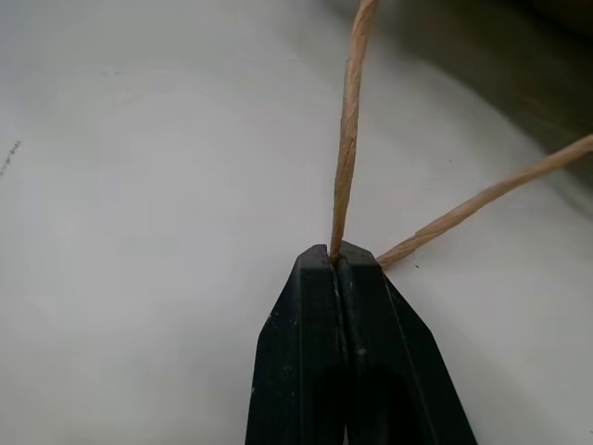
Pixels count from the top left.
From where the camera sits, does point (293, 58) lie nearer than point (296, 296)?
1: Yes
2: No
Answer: 2
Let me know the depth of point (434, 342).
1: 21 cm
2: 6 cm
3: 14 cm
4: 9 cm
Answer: 2
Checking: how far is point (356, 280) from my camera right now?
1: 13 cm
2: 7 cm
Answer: 2
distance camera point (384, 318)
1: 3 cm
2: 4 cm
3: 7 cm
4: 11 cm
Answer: 3
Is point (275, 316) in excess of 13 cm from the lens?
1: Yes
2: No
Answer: 2
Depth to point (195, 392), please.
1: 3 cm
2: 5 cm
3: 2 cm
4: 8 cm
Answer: 4
